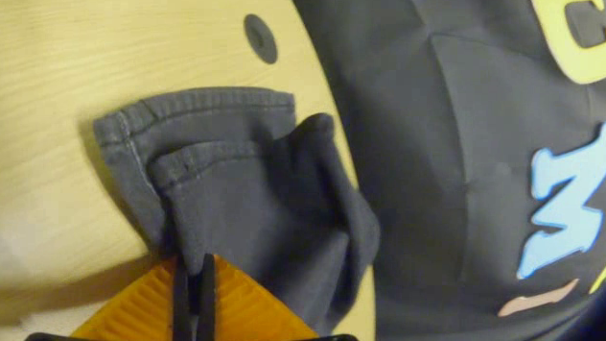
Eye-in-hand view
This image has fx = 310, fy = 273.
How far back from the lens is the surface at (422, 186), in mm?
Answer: 665 millimetres.
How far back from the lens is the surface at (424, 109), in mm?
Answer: 610 millimetres.
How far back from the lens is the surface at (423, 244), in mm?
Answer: 719 millimetres.
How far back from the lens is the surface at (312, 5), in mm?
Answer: 598 millimetres.
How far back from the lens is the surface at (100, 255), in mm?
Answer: 131 millimetres.
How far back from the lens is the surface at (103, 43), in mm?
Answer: 136 millimetres.
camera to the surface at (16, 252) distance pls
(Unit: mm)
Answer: 92 millimetres.
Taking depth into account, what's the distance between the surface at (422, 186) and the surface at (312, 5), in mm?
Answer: 513 millimetres.
